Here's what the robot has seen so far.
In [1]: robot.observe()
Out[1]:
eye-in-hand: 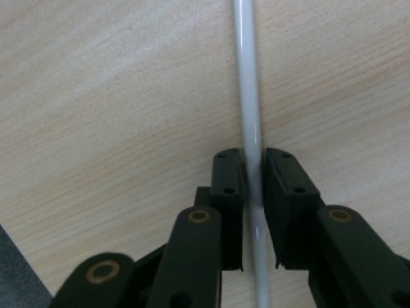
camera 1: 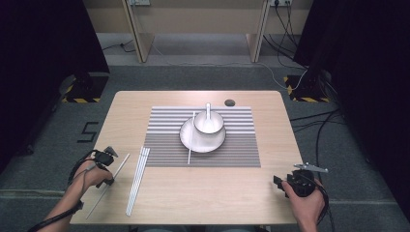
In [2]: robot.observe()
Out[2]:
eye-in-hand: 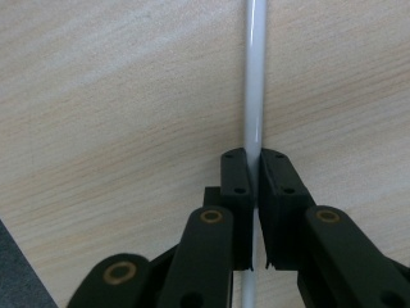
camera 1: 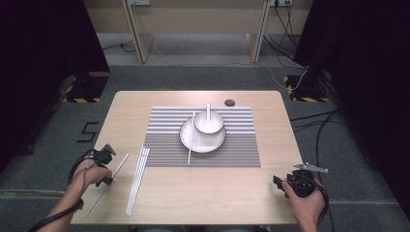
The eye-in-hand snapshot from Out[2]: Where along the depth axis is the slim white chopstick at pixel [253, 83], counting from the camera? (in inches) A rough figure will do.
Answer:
4 inches
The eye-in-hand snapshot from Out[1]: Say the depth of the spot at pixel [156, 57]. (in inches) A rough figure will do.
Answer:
4 inches
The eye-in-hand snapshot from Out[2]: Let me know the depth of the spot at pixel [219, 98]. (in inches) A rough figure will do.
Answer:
4 inches
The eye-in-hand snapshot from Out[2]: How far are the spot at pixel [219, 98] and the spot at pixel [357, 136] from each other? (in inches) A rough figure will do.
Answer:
2 inches
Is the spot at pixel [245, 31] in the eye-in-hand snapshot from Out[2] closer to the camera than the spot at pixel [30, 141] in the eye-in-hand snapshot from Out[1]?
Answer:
Yes
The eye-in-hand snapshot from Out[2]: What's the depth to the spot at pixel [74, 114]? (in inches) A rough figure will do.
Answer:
4 inches
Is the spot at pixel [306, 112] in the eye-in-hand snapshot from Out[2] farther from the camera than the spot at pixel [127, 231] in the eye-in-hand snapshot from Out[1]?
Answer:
No
